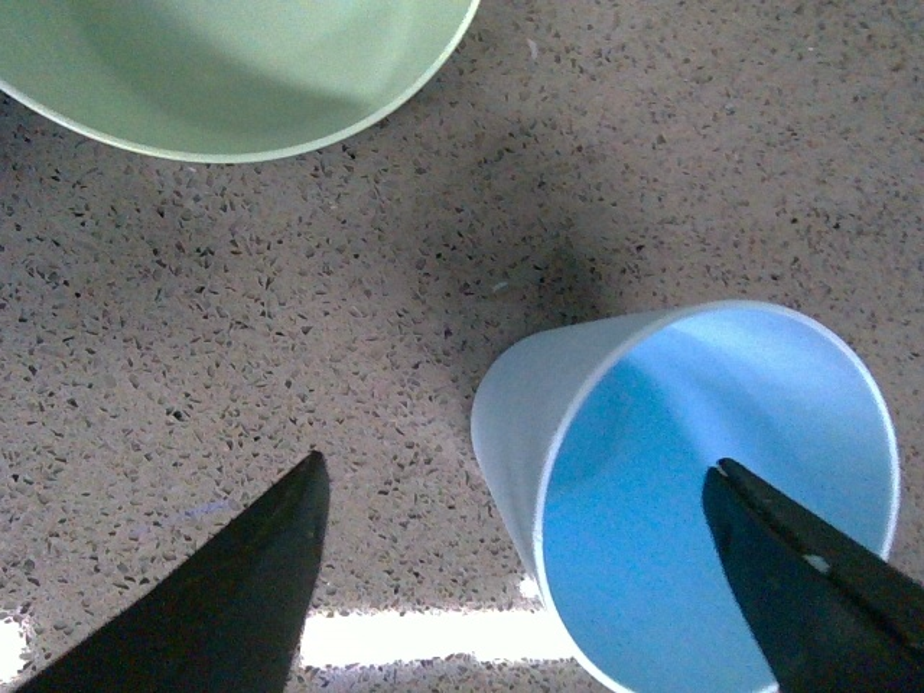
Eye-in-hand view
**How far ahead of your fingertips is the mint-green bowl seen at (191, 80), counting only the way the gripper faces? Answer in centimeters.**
Around 8.6 cm forward.

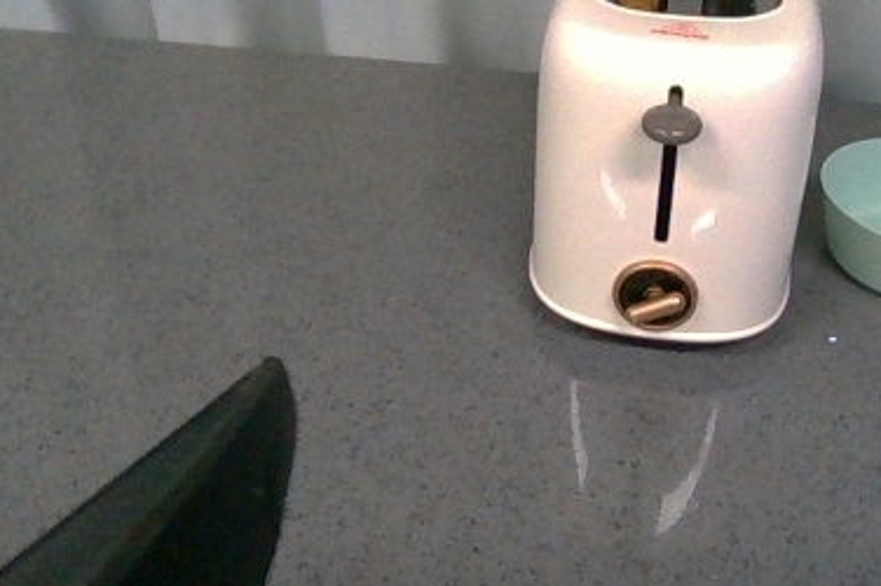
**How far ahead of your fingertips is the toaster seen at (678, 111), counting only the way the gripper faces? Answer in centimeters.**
Around 26.0 cm forward.

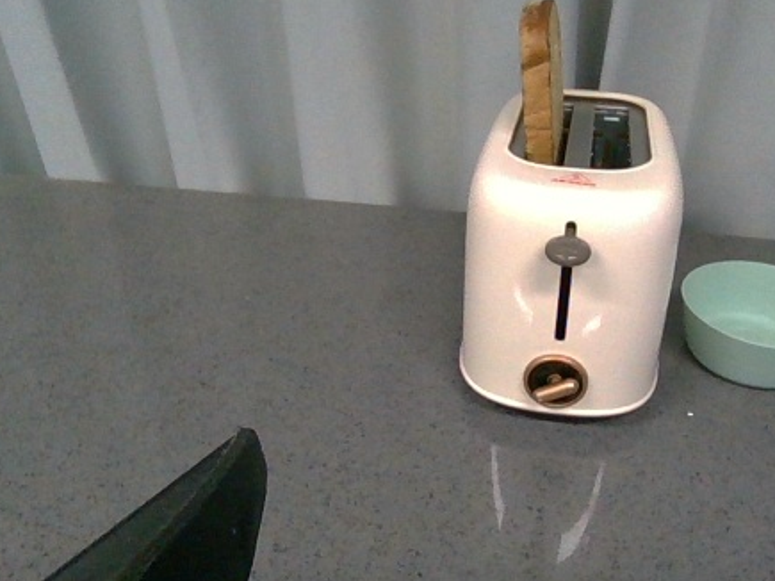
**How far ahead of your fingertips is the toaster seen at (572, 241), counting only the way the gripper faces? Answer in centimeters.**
Around 26.2 cm forward.

